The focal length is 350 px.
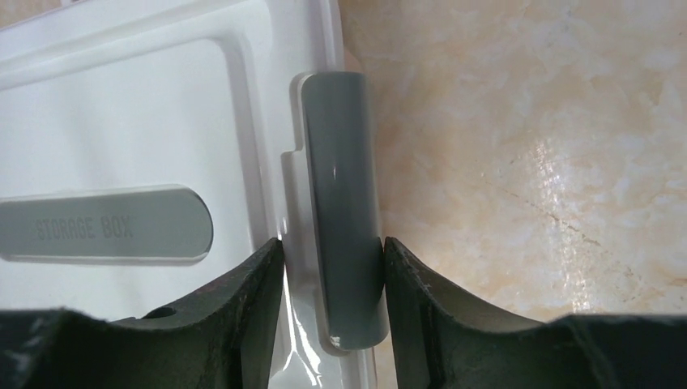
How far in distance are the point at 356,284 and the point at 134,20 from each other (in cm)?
14.6

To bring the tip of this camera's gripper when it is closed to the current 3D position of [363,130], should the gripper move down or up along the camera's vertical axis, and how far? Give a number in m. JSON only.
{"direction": "up", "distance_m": 0.046}

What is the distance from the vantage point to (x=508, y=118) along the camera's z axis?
0.243 m

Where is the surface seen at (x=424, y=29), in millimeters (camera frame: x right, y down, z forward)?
(58, -120, 251)

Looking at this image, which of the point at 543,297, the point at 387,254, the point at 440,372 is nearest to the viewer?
the point at 440,372

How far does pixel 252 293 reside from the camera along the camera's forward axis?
0.092m

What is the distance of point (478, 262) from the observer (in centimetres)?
26.6

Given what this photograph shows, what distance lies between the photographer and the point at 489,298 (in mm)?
267

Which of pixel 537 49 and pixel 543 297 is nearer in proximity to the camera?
pixel 537 49

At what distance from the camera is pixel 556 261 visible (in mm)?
247

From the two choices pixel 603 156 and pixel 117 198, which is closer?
pixel 117 198

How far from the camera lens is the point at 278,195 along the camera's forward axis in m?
0.142

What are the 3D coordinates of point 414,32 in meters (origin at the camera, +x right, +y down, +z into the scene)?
(0.051, -0.119, 0.254)

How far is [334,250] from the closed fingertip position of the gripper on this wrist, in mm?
14

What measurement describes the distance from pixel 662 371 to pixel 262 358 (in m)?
0.095

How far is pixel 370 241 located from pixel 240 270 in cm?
5.4

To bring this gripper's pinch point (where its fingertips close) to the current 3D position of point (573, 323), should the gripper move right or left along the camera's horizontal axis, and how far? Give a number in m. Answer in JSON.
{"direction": "right", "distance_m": 0.027}

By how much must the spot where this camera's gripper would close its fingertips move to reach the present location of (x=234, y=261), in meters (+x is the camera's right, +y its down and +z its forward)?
(-0.045, 0.008, 0.007)

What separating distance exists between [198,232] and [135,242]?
39 millimetres

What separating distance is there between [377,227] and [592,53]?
0.194 m

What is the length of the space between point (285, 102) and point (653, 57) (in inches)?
9.01

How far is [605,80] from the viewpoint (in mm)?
220

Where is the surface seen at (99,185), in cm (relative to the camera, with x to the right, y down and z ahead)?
(-12.2, -0.6, 17.3)

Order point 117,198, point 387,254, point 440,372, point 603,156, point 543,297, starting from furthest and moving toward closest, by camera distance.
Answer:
1. point 543,297
2. point 603,156
3. point 117,198
4. point 387,254
5. point 440,372

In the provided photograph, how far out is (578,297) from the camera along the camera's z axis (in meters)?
0.247

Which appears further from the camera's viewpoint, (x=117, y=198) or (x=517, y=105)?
(x=517, y=105)

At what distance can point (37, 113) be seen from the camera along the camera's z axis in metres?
0.178
